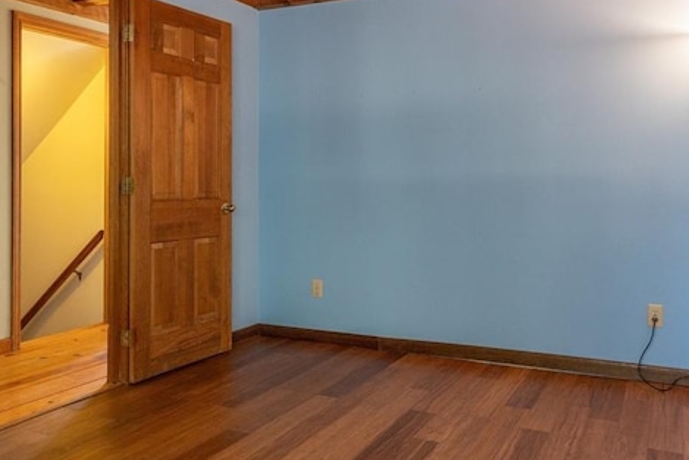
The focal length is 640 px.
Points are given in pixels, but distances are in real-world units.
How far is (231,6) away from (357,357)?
7.62 ft

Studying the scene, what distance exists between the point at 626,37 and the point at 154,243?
8.83ft

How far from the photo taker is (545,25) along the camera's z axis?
11.5ft

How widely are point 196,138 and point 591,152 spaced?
85.6 inches

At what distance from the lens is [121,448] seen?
8.17 feet

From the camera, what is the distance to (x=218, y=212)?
3.84 meters

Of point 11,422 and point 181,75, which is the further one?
point 181,75

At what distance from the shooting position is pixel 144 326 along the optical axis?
3.38 metres

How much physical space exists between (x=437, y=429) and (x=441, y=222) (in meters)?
1.45

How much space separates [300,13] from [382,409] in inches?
103

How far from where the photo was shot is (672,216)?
321 cm

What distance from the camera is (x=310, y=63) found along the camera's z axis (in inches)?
165

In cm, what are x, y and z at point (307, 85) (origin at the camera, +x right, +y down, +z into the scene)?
(-24, -93, 421)

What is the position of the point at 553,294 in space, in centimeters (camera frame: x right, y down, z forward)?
(115, 36, 350)

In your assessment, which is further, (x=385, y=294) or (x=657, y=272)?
(x=385, y=294)

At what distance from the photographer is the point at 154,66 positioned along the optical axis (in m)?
3.41

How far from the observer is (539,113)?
11.5 feet

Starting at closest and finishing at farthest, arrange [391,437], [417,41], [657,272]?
[391,437], [657,272], [417,41]

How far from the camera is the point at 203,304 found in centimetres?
378

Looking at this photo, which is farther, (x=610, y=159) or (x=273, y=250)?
(x=273, y=250)

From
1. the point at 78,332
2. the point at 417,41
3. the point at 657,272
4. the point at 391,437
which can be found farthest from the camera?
the point at 78,332

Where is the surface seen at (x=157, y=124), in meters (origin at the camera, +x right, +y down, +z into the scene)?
(-0.98, -0.56, 3.44)

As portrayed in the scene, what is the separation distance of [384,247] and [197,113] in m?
1.35
